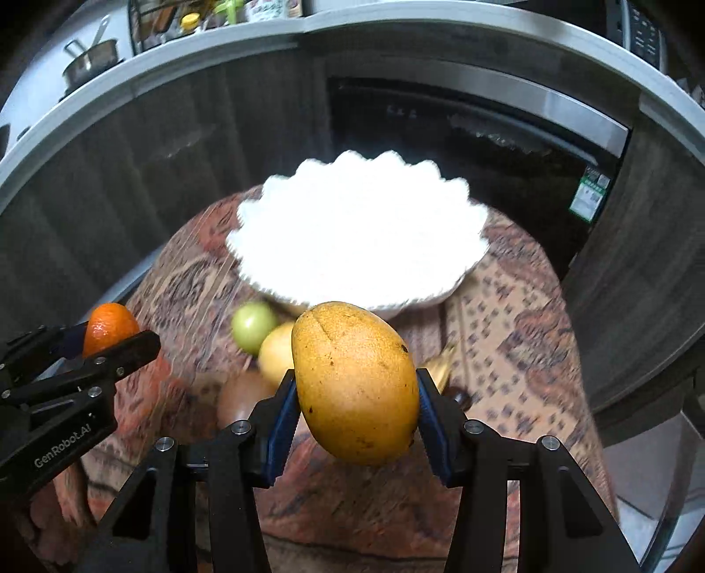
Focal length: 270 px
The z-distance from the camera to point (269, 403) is 8.9 cm.
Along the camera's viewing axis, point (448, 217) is 30.8 cm out.
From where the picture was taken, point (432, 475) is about 17.5 cm away.
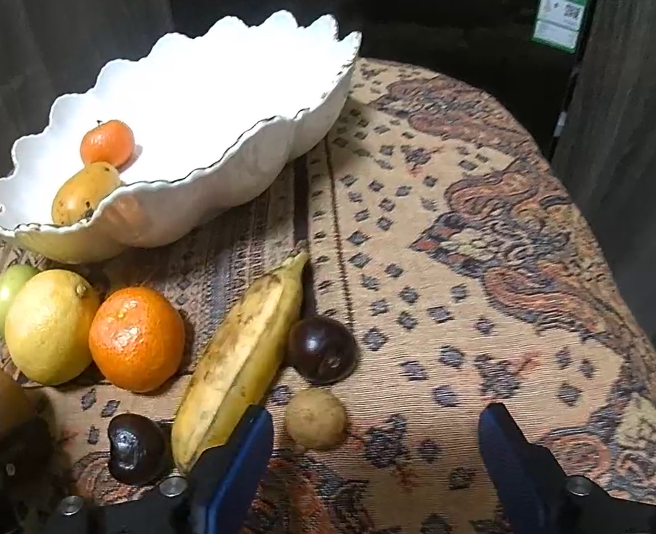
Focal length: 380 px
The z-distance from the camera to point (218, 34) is 30.9 cm.
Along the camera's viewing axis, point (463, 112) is 26.8 cm out.
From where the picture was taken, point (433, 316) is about 16.1 cm away.
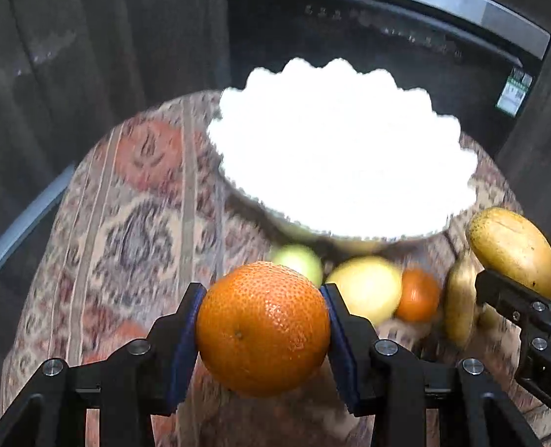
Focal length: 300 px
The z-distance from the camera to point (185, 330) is 8.5 cm.
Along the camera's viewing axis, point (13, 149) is 28.5 cm out.
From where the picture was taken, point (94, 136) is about 42.2 cm away.
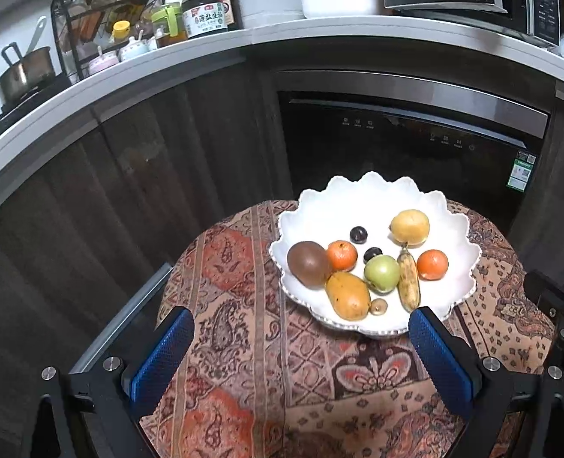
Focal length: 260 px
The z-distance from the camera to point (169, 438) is 21.9 cm.
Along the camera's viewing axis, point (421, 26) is 28.7 cm out.
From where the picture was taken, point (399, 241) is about 36.7 cm away.
